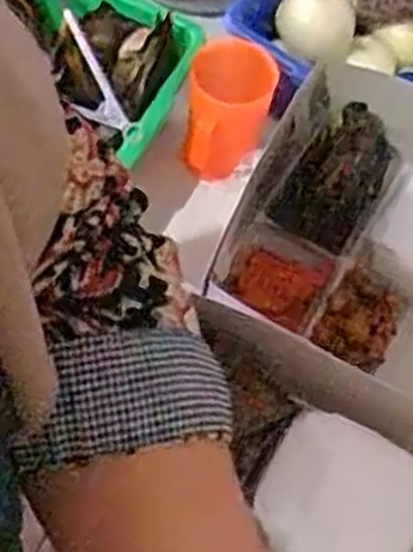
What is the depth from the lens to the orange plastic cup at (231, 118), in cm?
87.4
